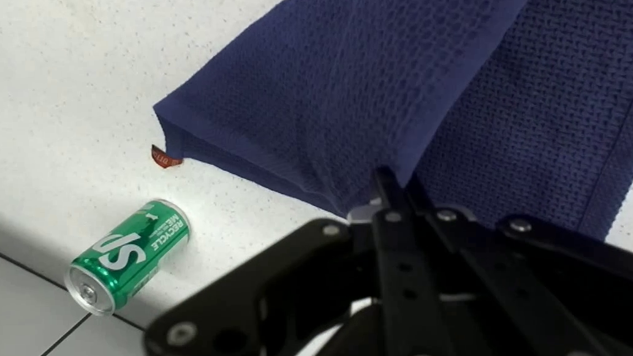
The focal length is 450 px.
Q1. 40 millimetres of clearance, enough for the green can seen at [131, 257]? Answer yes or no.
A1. no

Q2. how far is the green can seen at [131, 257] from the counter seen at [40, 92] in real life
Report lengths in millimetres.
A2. 206 millimetres

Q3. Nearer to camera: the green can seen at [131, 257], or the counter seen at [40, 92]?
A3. the green can

